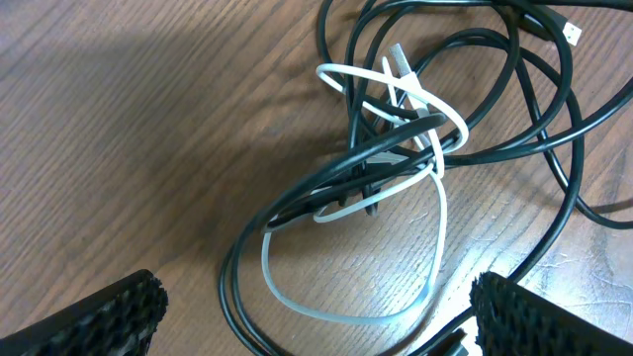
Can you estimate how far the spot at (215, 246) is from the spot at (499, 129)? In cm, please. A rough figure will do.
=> 20 cm
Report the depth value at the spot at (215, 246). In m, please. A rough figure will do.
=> 0.21 m
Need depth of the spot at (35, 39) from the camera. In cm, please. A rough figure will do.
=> 24 cm
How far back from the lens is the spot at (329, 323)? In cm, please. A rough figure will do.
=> 20 cm
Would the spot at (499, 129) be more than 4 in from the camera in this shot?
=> Yes
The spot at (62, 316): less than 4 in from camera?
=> Yes
